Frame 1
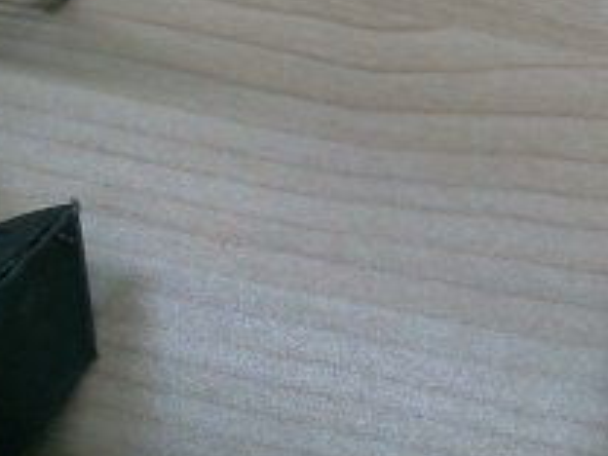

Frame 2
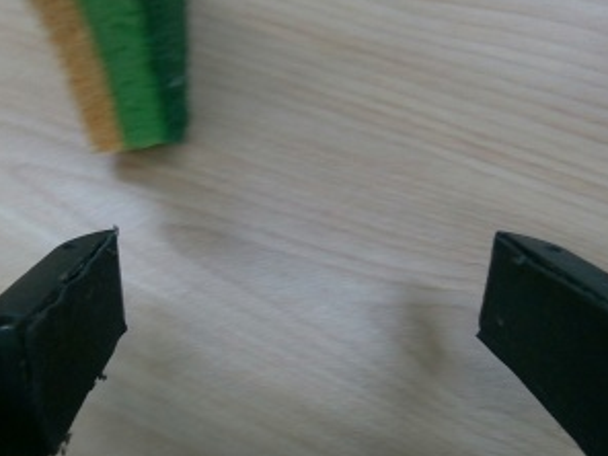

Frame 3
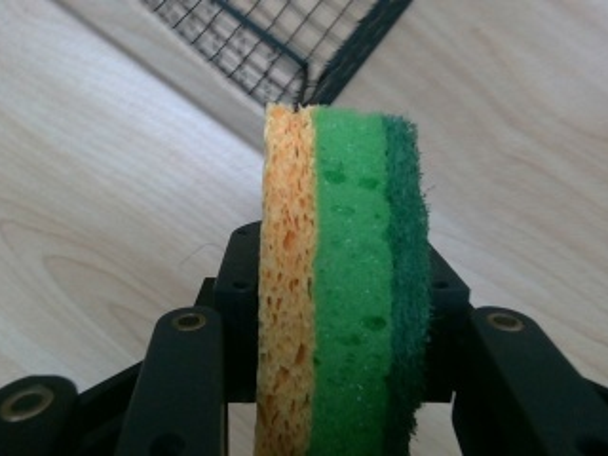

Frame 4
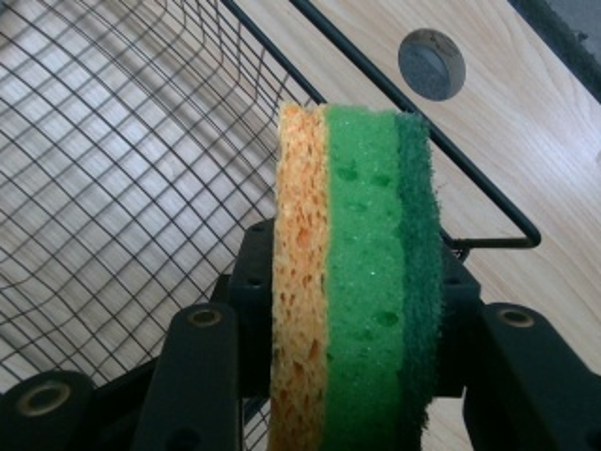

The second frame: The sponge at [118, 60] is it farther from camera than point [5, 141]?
nope

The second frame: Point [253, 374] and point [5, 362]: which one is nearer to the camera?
point [5, 362]

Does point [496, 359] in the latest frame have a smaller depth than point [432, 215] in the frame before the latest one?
yep

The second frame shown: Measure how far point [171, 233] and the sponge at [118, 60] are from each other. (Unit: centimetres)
4.6 cm

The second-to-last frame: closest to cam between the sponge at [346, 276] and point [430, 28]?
the sponge at [346, 276]

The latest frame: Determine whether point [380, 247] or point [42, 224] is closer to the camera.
point [380, 247]

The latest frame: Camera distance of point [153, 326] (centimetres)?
20.1 cm

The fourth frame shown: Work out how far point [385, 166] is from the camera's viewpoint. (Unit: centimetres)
7.0 cm

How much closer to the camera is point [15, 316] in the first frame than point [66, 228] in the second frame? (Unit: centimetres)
4.7 cm

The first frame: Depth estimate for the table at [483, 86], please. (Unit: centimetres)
11.3 cm

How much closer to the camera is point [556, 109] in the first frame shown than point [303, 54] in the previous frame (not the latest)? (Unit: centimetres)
10.1 cm

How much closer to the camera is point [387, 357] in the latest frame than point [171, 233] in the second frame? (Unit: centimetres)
5.7 cm

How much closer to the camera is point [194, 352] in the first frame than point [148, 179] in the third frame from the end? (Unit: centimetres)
2.7 cm

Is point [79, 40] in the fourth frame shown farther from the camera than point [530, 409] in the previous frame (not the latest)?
yep

